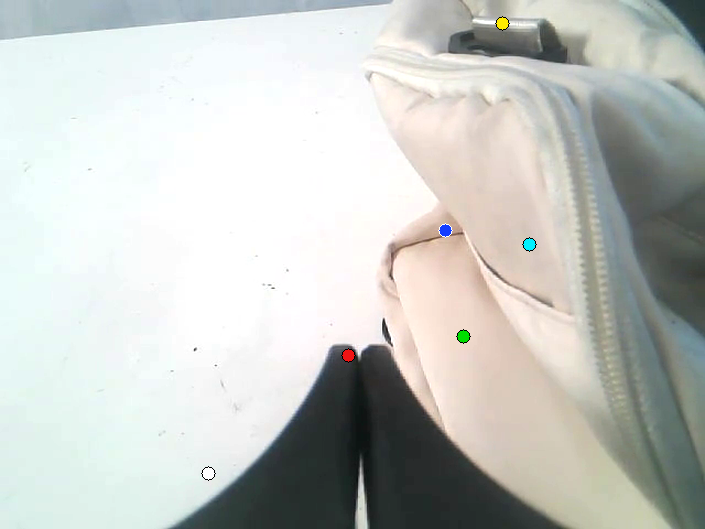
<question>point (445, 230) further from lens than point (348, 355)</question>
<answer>yes</answer>
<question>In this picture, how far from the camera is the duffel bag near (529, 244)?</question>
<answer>around 12.7 centimetres</answer>
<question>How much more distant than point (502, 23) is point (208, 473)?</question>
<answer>around 4.0 centimetres</answer>
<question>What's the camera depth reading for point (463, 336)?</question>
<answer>around 28.6 centimetres</answer>
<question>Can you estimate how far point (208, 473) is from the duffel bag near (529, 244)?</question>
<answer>around 18.4 centimetres</answer>
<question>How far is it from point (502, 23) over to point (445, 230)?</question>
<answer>around 13.7 centimetres</answer>
